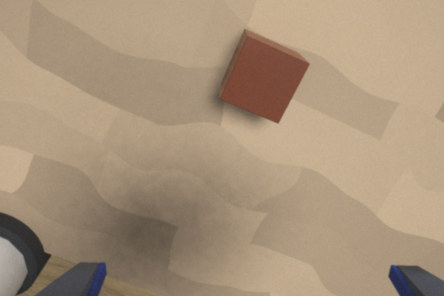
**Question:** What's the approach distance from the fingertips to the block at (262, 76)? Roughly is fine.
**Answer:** ~0.15 m

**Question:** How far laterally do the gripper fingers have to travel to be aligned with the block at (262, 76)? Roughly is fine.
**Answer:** 0.02 m right

